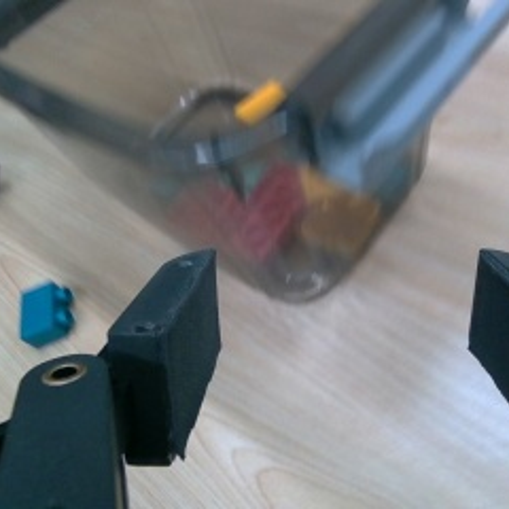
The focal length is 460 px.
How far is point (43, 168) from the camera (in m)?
0.349
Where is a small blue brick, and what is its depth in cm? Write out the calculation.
Location: (45, 321)
Edges: (46, 283), (46, 342)
Apparent size = 342 - 283 = 59 px
True size: about 3.3 cm
Depth = focal length * true size / apparent size = 460 * 3.3 / 59 = 25.7 cm
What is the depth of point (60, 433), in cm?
5.6
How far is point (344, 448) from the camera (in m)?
0.194
